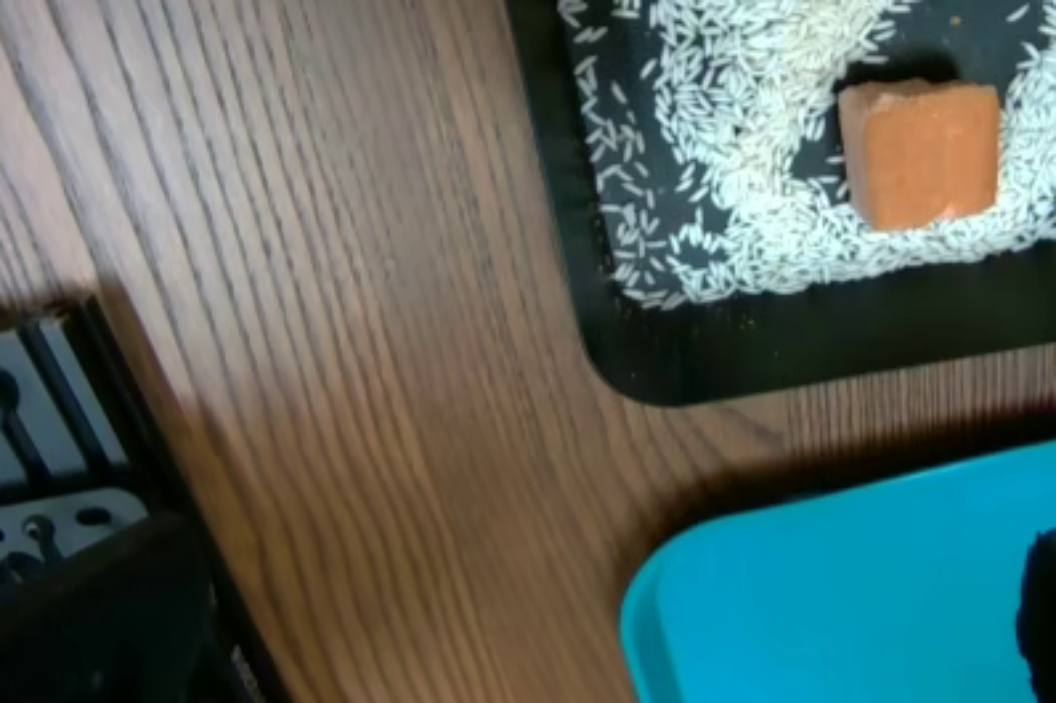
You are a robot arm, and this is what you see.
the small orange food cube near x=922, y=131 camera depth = 223 millimeters.
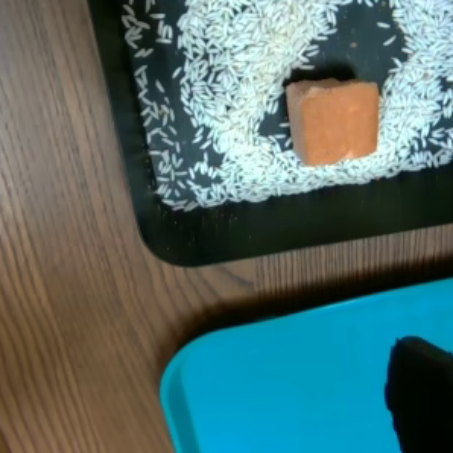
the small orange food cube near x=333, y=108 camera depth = 222 millimeters.
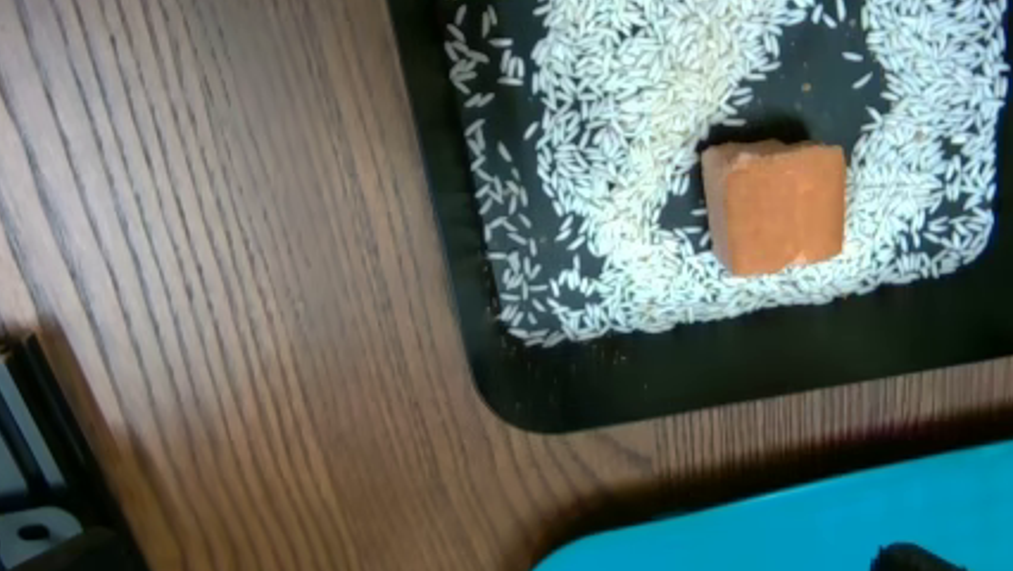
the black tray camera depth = 263 millimeters.
